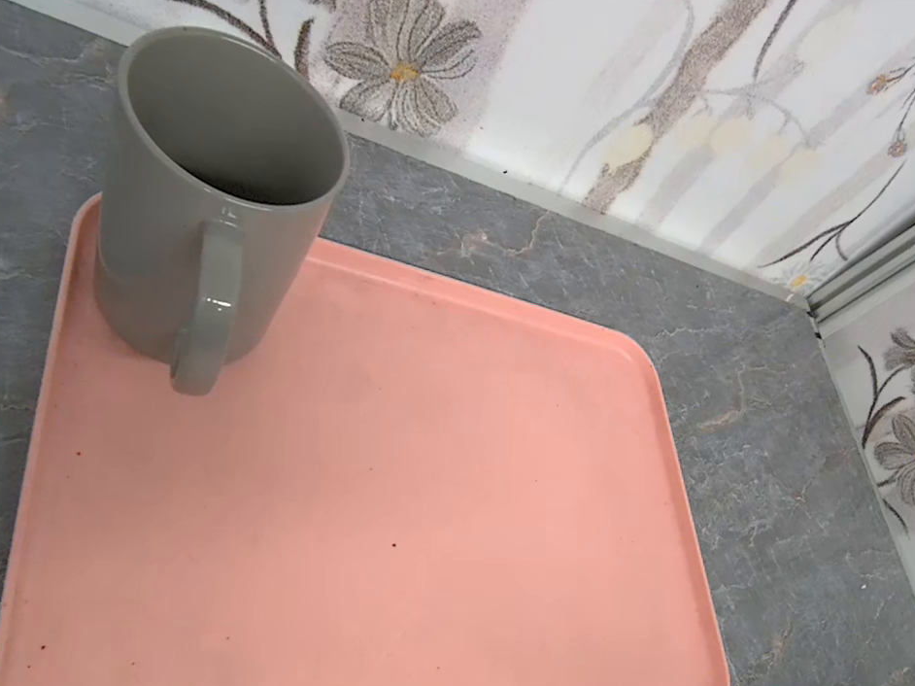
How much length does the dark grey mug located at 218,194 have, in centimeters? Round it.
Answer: Roughly 13 cm
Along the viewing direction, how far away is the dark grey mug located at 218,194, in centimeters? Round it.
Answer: Roughly 22 cm
